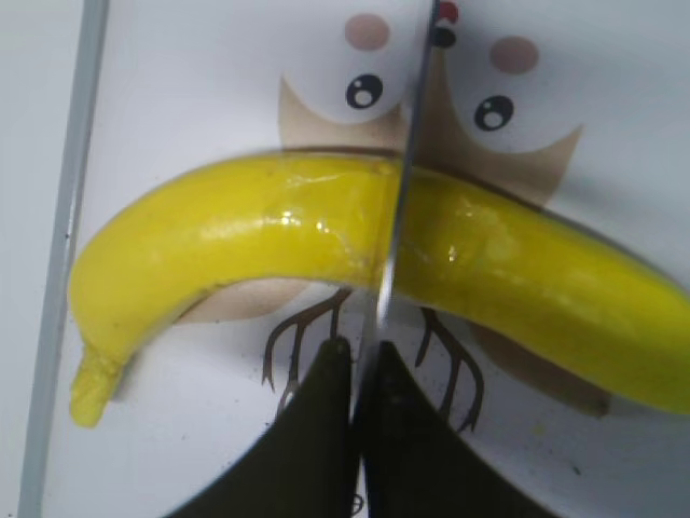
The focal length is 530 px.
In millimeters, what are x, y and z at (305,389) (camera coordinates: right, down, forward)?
(-7, 27, 95)

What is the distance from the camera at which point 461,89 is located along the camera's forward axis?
14.8cm

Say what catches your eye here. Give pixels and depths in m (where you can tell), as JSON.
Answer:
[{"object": "banana", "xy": [217, 231], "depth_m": 0.125}, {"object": "thin blade", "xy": [406, 162]}]

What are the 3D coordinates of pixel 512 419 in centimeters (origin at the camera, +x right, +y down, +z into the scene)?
(4.8, 5.1, 15.4)

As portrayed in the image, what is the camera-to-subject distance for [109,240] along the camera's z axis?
0.431 ft

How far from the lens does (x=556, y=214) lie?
14.8 cm

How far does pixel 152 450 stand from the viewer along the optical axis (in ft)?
0.54

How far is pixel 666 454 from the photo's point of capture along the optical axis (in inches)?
5.97

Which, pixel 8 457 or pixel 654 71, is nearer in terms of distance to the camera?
pixel 654 71

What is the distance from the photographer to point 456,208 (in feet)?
0.39

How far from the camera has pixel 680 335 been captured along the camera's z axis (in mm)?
120

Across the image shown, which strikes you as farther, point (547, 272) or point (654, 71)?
point (654, 71)

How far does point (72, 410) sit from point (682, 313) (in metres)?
0.16

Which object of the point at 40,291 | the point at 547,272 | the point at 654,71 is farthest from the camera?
the point at 40,291

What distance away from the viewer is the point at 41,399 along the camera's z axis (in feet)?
0.55

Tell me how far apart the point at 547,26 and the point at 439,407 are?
0.363 feet

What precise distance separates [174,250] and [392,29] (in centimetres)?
8.4

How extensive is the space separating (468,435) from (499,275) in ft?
0.20
